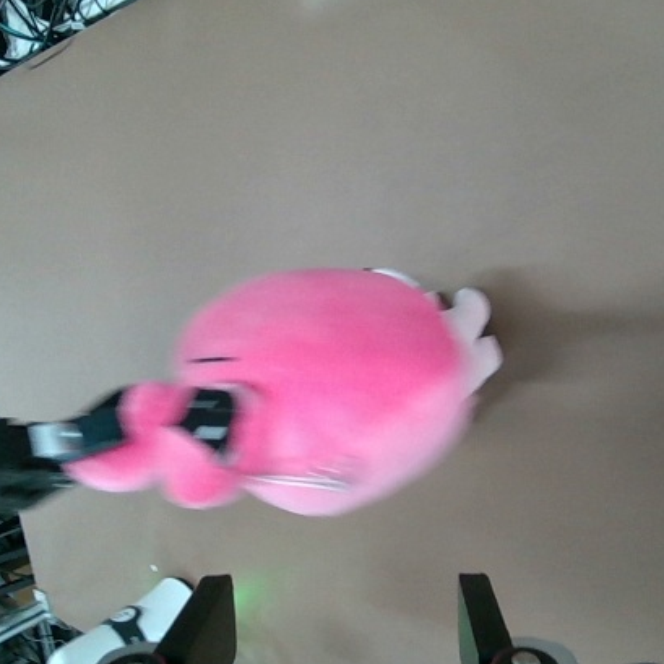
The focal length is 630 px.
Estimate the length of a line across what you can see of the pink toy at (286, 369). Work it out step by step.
Actual span ≈ 13.2 cm
Edges: (281, 506), (290, 271)
Span in pixels = √((290 − 281)² + (506 − 271)²) = 235 px
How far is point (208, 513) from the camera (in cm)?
107.7
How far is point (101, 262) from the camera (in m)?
1.101
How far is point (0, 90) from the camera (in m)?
1.181
